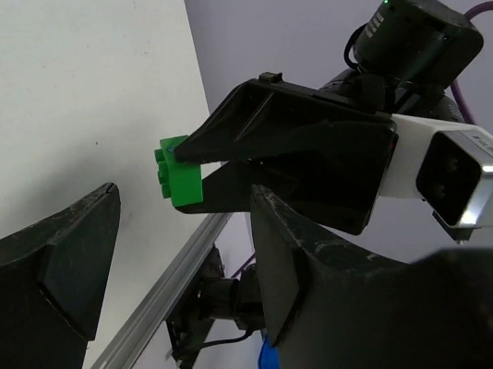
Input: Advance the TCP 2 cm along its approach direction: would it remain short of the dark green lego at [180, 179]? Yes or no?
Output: yes
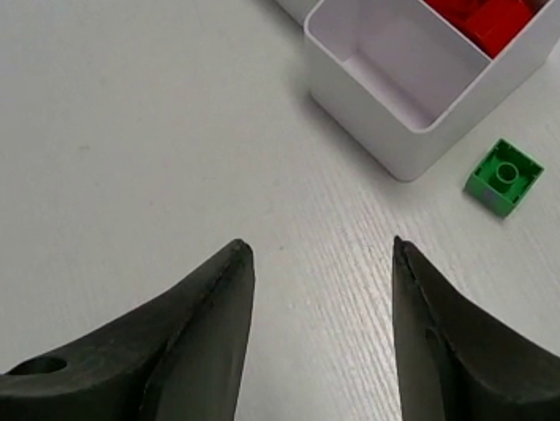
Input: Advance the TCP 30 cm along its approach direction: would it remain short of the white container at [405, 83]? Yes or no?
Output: no
